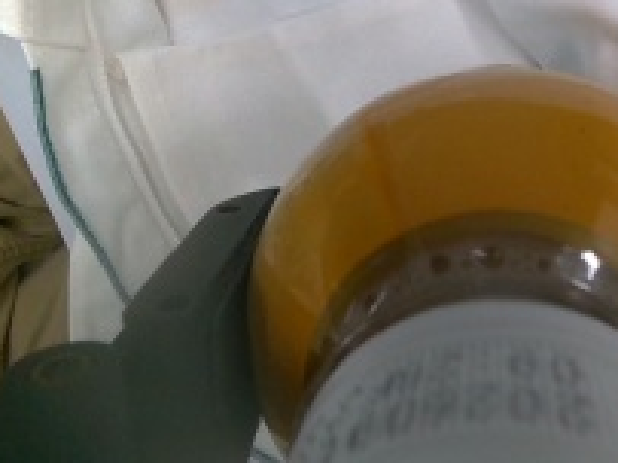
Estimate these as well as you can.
orange bottle position in the image ... (506, 254)
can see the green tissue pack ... No
